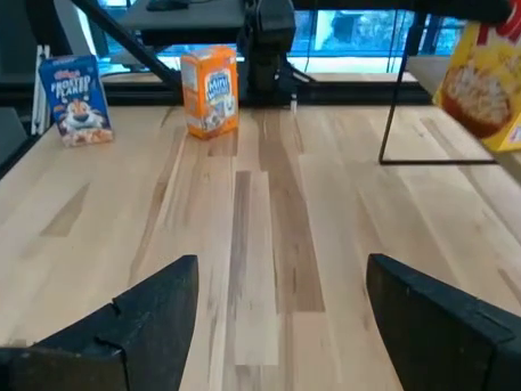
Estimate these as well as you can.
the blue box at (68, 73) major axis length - 13 cm
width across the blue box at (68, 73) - 8 cm
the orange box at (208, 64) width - 8 cm
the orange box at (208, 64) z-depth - 52 cm
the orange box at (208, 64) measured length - 13 cm
